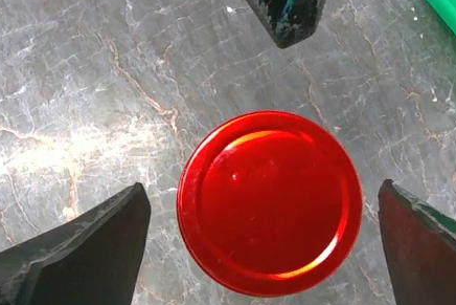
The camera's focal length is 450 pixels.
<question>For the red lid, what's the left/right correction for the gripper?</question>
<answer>2 millimetres to the right</answer>
